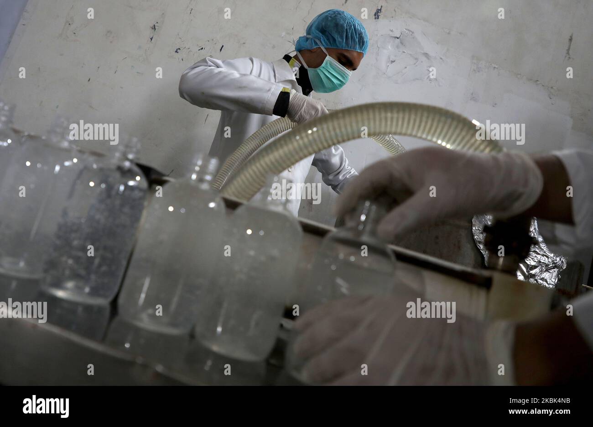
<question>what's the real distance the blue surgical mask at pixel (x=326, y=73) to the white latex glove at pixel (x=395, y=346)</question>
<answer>Around 100.6 centimetres, point to point.</answer>
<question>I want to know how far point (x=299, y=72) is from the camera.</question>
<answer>The depth is 146.5 centimetres.</answer>
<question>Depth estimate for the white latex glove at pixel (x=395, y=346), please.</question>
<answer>Roughly 51.3 centimetres.</answer>
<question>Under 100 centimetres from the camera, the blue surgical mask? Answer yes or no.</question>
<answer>No</answer>
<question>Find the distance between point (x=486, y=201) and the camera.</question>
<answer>Looks like 62.8 centimetres.</answer>
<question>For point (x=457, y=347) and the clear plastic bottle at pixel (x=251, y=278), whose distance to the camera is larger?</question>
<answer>That's the clear plastic bottle at pixel (x=251, y=278).</answer>
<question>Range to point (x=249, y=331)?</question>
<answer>59.5 centimetres from the camera.</answer>
